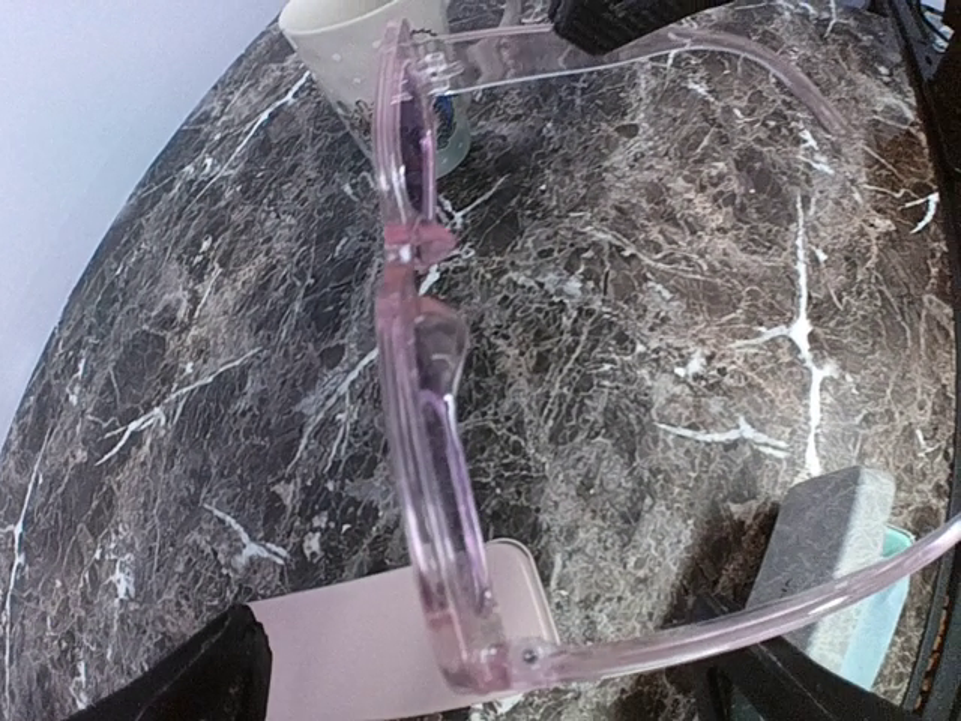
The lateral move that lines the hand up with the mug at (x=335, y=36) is 7.0cm to the left.
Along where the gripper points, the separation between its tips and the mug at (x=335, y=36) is 20.3cm.
